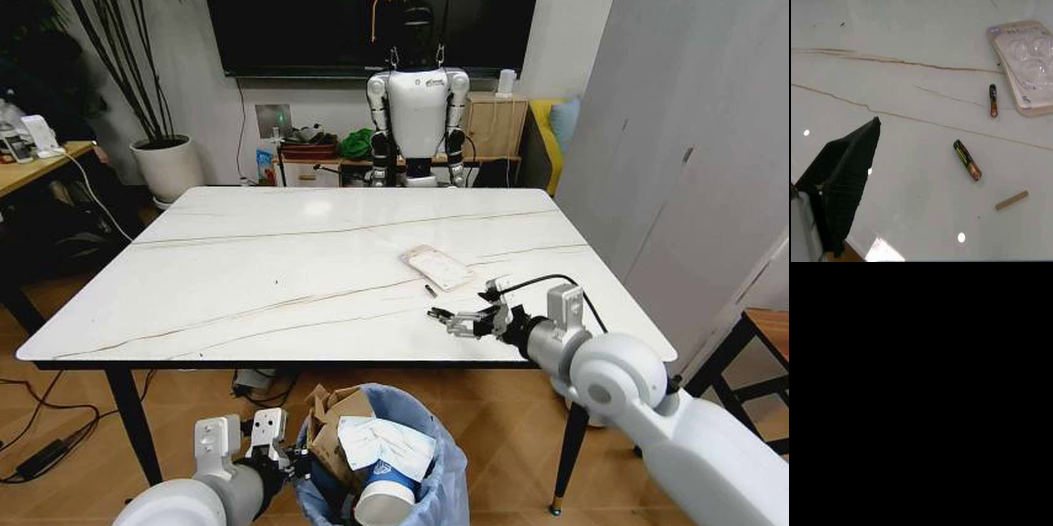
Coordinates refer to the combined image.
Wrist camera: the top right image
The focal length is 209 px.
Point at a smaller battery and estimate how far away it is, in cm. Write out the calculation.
Location: (992, 101)
Endpoints: (992, 83), (994, 117)
Size in the image = √((994 - 992)² + (117 - 83)²) = 34 px
Real size ≈ 4.3 cm
Distance = focal length · real size / size in the image = 209 · 4.3 / 34 = 26.4 cm
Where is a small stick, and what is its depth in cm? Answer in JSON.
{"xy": [1011, 201], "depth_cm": 20.5}
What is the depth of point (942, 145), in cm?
25.2
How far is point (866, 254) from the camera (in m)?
0.188
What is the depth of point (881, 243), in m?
0.193
